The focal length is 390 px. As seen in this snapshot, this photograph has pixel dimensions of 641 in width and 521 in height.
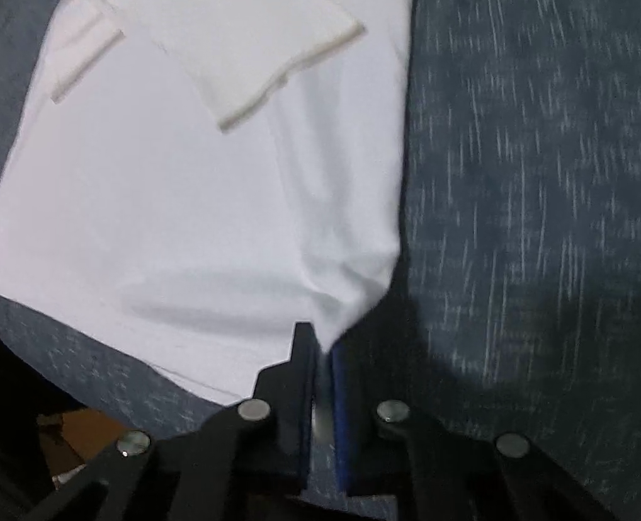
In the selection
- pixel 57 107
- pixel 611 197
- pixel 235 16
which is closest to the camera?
pixel 611 197

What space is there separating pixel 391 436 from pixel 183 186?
20.3 centimetres

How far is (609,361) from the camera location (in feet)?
0.42

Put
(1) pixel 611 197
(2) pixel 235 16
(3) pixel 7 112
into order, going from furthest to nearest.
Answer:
1. (3) pixel 7 112
2. (2) pixel 235 16
3. (1) pixel 611 197

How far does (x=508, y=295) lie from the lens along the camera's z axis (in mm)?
149

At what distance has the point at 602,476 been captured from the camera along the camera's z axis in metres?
0.12

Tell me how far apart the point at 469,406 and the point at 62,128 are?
0.40m

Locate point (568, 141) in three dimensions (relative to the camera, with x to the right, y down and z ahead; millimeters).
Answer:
(112, -52, 143)

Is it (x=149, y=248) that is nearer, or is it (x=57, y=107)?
(x=149, y=248)

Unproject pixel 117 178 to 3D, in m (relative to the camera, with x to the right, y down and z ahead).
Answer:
(-0.154, -0.060, 0.260)

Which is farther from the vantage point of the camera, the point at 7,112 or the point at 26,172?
the point at 7,112

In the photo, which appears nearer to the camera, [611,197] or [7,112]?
[611,197]

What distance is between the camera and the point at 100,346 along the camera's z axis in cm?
24.5

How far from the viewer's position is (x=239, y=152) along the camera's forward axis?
21.9 cm

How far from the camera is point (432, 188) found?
0.17 metres

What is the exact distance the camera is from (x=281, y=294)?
19.1cm

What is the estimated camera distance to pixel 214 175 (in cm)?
22.4

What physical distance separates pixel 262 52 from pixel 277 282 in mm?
143

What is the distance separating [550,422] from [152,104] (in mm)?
313

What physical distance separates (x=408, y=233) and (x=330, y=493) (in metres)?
0.13

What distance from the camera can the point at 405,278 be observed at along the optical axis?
0.17 m

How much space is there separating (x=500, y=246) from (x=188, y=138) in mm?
198

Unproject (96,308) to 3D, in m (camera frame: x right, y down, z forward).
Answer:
(-0.165, 0.038, 0.251)
